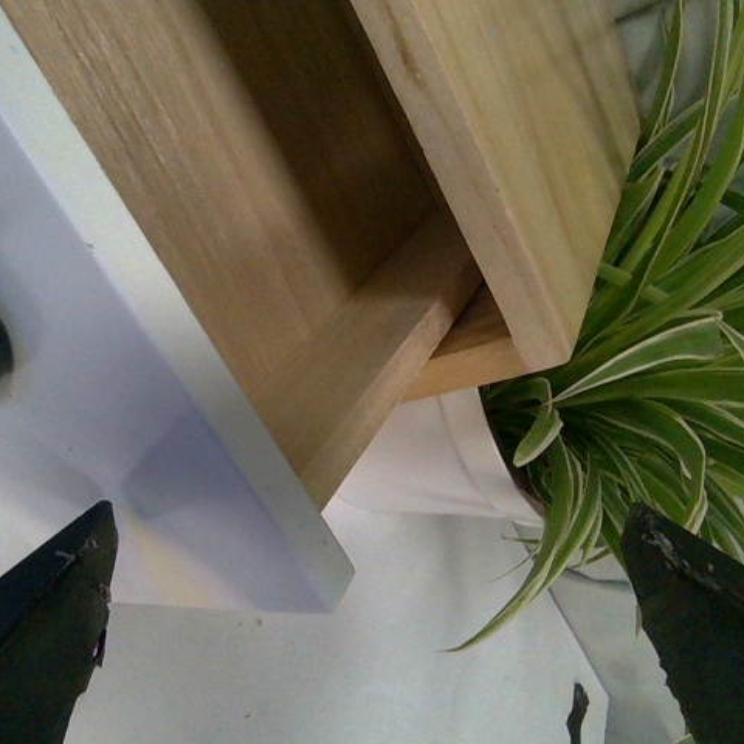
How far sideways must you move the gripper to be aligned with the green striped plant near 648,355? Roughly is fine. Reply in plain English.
Should be 9 cm to the right.

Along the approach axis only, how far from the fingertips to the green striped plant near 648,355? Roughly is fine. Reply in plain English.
Still 8 cm.

